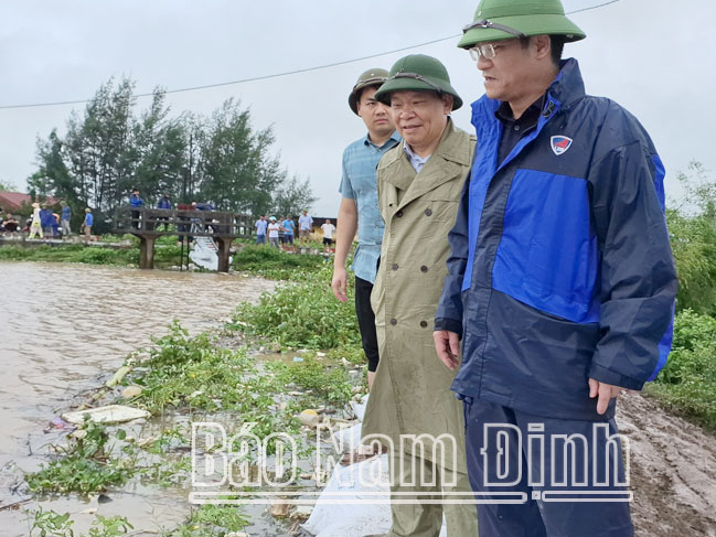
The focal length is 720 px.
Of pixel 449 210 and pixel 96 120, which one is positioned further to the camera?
pixel 96 120

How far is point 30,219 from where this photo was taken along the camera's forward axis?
31018 millimetres

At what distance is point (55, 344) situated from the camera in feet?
23.9

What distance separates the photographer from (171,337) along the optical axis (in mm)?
5967

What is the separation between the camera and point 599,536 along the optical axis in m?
1.65

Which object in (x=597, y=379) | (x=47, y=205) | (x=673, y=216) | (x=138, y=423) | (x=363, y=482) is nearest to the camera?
(x=597, y=379)

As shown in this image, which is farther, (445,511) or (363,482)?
(363,482)

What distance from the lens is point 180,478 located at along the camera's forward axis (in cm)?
341

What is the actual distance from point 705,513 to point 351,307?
5.10 meters

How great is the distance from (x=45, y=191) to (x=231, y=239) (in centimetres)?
1775

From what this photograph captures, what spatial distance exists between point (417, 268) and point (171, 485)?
1.73 metres

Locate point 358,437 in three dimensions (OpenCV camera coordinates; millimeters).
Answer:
(3, 878, 3779)

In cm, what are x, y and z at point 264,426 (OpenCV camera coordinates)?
(-49, 84, 390)

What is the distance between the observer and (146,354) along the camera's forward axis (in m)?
6.58

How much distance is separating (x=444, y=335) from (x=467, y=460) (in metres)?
0.36

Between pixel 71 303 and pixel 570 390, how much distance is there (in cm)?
1020

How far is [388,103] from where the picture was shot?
8.52 feet

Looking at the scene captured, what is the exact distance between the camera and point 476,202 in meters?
1.99

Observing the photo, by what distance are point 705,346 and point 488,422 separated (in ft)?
19.2

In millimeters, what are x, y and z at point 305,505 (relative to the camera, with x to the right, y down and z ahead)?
(-217, 989, 3049)

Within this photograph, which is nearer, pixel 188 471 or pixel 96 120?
pixel 188 471

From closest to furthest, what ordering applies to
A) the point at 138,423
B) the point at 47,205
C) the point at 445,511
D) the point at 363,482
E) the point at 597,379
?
the point at 597,379, the point at 445,511, the point at 363,482, the point at 138,423, the point at 47,205

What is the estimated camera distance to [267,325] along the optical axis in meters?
8.22
